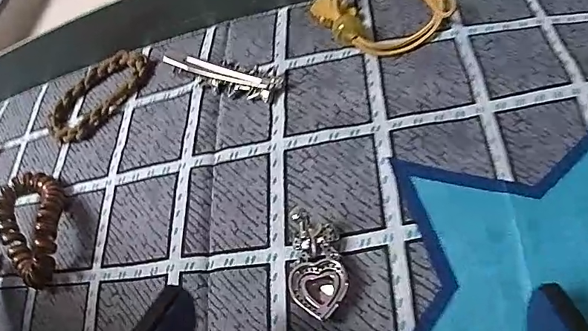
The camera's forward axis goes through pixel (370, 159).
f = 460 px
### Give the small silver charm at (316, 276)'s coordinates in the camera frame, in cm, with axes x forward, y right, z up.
14.1, -1.4, -3.4

